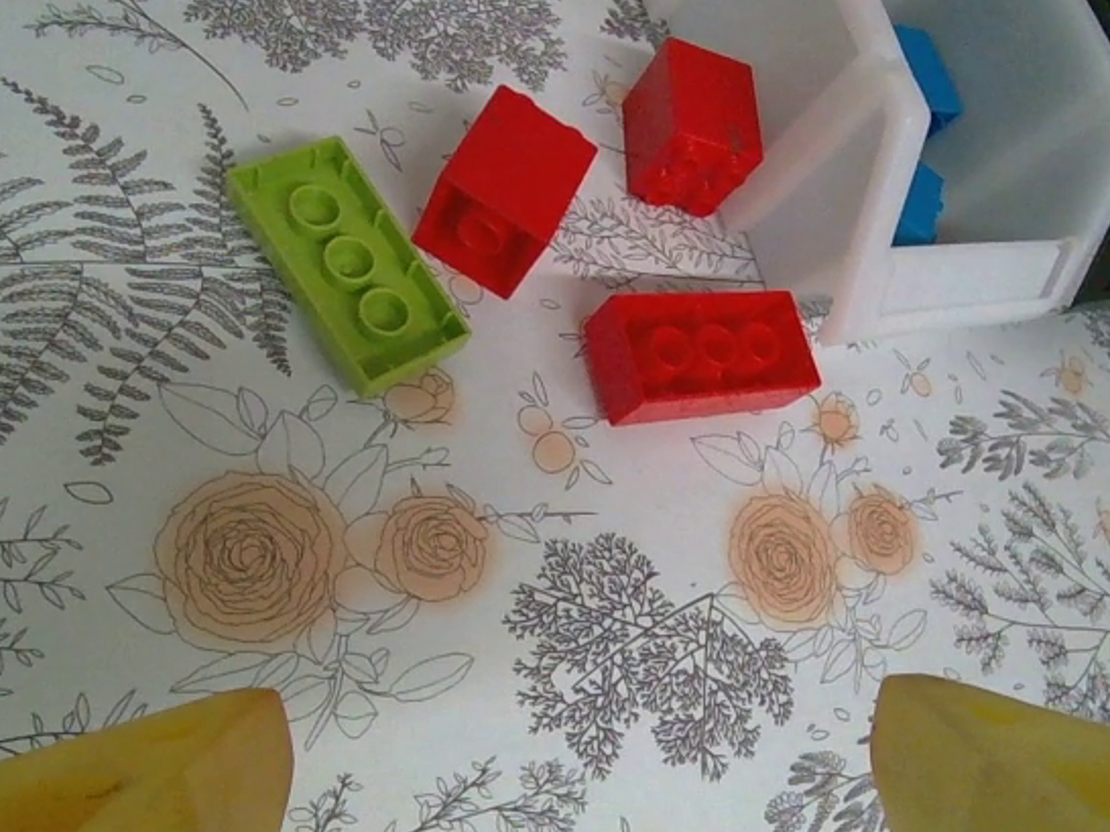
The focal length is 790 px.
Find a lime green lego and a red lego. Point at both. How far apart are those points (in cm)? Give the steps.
Lime green lego: pixel (385, 320), depth: about 19.8 cm
Red lego: pixel (507, 188), depth: about 20.0 cm
Difference in the image plane: about 4.5 cm
Depth difference = 20.0 - 19.8 = 0.2 cm
Total distance = sqrt(difference in the image plane^2 + depth difference^2) = sqrt(4.5^2 + 0.2^2) = 4.5 cm
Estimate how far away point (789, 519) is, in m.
0.241
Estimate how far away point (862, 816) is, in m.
0.217
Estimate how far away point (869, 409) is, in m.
0.272
